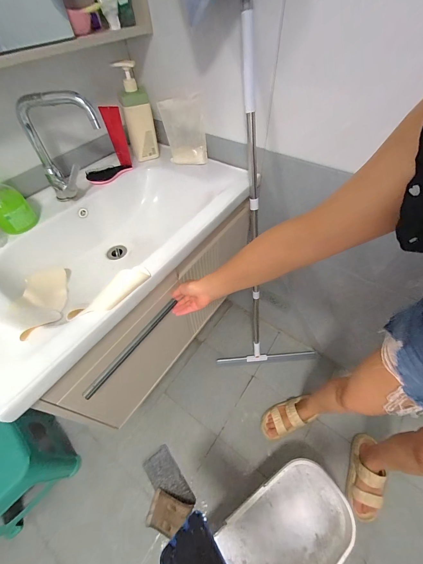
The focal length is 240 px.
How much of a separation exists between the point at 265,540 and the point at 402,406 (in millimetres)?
557

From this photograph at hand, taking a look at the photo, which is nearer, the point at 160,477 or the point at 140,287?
the point at 140,287

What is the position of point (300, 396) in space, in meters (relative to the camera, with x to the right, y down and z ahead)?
(0.375, 0.480, 1.019)

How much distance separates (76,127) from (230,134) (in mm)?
436

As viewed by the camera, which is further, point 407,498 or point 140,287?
point 407,498

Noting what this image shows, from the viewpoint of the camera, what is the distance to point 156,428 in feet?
3.201

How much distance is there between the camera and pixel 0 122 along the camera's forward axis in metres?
0.522

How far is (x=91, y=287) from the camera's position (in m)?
0.699

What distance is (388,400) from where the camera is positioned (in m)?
0.539

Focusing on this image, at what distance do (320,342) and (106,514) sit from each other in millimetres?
1044

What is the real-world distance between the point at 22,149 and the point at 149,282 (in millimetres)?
481

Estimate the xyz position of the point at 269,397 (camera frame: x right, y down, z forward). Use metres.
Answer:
(0.255, 0.504, 1.061)

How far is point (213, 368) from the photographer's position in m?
1.127

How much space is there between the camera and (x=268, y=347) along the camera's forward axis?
1.242m

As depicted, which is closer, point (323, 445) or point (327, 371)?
point (323, 445)

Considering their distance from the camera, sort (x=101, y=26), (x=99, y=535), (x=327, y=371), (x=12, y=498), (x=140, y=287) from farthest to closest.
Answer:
(x=327, y=371) > (x=99, y=535) > (x=12, y=498) > (x=101, y=26) > (x=140, y=287)

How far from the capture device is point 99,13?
0.517 metres

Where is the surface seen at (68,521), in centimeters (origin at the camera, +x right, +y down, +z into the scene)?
(-48.4, 80.9, 82.0)

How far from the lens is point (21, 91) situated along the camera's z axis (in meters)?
0.479

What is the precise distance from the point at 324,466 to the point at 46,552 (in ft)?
3.196

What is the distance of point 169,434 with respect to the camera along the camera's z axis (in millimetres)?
971

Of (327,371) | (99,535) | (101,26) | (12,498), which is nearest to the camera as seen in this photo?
(101,26)

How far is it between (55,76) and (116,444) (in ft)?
3.766
